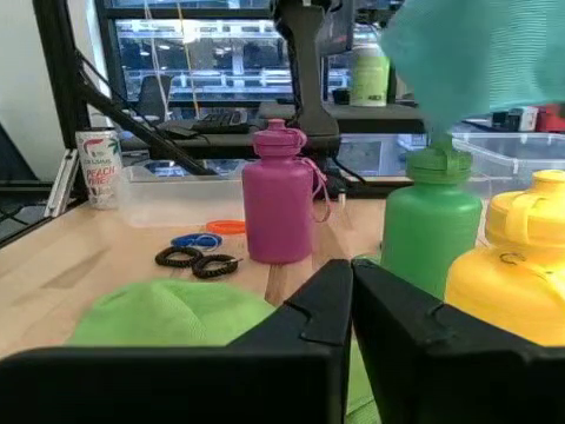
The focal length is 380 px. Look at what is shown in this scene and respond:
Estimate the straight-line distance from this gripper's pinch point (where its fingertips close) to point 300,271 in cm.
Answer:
34.0

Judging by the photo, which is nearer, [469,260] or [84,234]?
[469,260]

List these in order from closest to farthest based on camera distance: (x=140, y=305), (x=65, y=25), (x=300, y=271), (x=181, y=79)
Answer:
1. (x=140, y=305)
2. (x=300, y=271)
3. (x=65, y=25)
4. (x=181, y=79)

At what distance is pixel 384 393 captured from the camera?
0.241 feet

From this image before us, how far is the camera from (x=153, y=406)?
0.04 m

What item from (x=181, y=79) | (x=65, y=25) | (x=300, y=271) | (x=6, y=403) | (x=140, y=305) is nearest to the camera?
(x=6, y=403)

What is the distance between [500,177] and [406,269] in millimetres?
215

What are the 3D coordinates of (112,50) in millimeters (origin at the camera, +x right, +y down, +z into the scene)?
(-957, -913, 2213)

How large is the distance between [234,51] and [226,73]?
0.443 ft

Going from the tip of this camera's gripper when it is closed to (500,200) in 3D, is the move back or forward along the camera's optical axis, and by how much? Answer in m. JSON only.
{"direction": "forward", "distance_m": 0.069}

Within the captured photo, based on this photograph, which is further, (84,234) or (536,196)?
(84,234)

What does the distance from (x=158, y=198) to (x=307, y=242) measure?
247mm

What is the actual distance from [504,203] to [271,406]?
6.89 inches

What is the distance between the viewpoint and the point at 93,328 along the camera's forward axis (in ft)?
0.98

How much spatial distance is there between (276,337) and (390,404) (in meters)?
0.03

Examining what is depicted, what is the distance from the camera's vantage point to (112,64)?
87.65 inches

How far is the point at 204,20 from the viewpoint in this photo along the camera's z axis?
219.7 centimetres

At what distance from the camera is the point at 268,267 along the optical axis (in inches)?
17.89

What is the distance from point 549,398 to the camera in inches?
1.32

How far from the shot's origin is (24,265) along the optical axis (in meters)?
0.46

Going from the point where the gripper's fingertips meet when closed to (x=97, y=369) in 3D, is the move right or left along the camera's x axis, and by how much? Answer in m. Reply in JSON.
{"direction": "left", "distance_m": 0.033}

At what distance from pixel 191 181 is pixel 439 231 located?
0.39m

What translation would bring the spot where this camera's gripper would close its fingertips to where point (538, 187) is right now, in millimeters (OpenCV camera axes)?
(102, -30, 63)

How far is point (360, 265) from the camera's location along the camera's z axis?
98 millimetres

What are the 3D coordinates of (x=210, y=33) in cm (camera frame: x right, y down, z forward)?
(-41.2, -101.8, 222.0)

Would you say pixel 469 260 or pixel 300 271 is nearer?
pixel 469 260

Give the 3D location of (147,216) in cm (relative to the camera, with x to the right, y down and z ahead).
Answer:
(-19.9, 0.6, 58.2)
